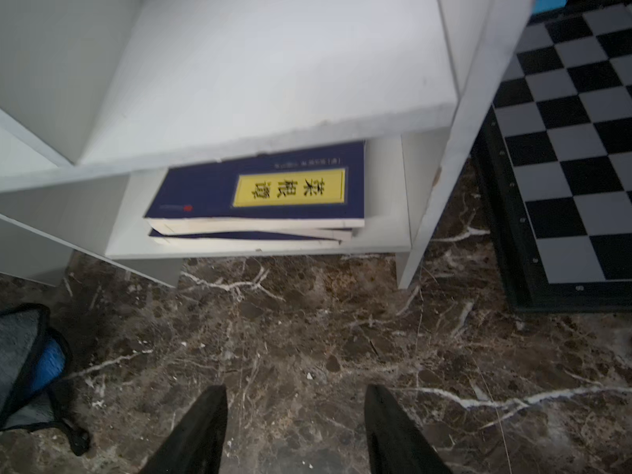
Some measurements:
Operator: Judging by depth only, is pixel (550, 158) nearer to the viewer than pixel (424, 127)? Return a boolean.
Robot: false
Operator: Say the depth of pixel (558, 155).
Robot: roughly 30.5 cm
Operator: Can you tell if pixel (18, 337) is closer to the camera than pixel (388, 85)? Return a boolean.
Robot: false
